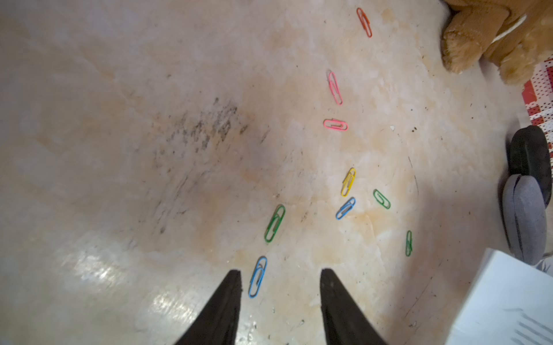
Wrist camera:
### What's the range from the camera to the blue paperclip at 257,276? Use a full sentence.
The z-distance from the camera to the blue paperclip at 257,276 is 14.8 cm.

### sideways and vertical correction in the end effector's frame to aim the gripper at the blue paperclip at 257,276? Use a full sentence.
The gripper should go 1.7 cm to the left and 4.6 cm down.

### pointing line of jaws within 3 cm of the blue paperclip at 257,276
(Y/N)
N

